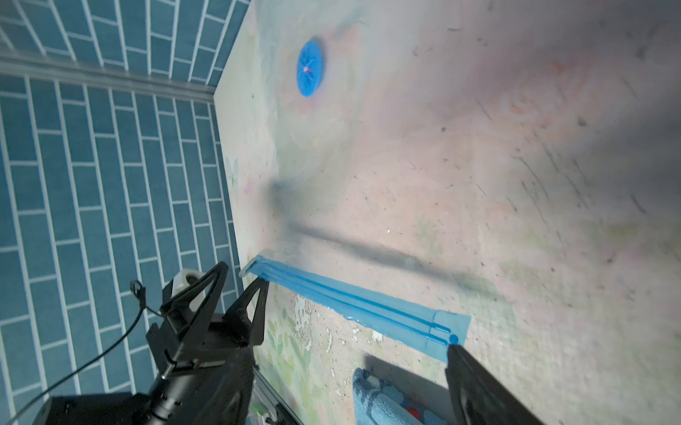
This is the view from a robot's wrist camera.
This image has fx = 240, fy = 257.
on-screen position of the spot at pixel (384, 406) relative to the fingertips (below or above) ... below
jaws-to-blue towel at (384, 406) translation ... 0.036 m right, 0.149 m down, 0.061 m forward
